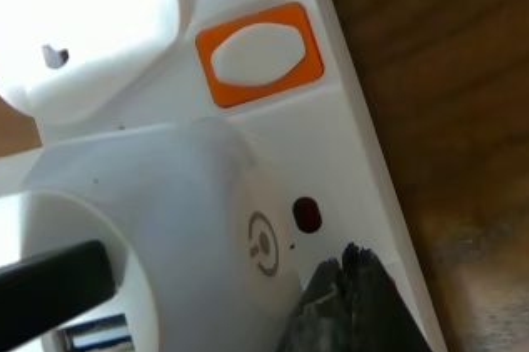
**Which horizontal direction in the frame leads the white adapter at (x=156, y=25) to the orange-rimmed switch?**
right

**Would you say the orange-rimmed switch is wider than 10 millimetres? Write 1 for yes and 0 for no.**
1

